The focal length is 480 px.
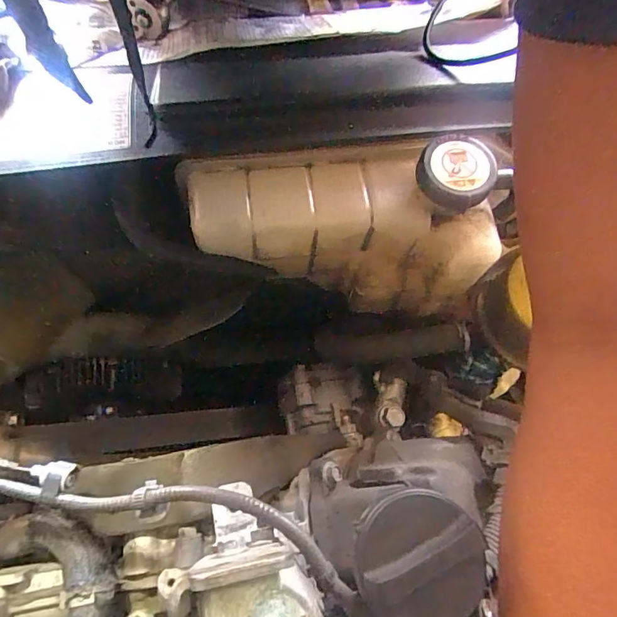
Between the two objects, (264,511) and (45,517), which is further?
(45,517)

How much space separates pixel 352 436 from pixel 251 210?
21.3 cm

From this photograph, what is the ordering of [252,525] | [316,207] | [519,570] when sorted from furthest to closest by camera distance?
[316,207] → [252,525] → [519,570]

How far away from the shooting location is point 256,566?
0.19 metres

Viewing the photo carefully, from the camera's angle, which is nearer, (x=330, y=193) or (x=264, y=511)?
(x=264, y=511)

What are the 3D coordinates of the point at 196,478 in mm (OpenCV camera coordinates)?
(-74, 112, 313)

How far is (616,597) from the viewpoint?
0.573ft

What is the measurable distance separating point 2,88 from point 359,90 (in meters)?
0.25

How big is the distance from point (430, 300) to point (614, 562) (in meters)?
0.24

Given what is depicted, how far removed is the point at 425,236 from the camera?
0.33 m

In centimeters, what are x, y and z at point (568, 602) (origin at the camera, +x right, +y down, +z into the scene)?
(10.0, 11.4, 18.3)

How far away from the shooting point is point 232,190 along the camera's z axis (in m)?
0.31

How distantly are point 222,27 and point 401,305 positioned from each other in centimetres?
27.9

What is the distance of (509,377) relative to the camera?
17.41 inches

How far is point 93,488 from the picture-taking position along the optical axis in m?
0.30

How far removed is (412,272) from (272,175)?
0.434 feet

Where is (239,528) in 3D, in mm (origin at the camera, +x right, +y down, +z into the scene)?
(-41, 132, 285)

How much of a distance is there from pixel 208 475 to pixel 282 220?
17.5 centimetres

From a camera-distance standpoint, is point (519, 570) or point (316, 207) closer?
point (519, 570)

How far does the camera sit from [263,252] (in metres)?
0.34

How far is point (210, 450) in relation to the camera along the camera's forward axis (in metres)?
0.32

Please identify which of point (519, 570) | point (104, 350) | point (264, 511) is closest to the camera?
point (519, 570)

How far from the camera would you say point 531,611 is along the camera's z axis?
0.641ft
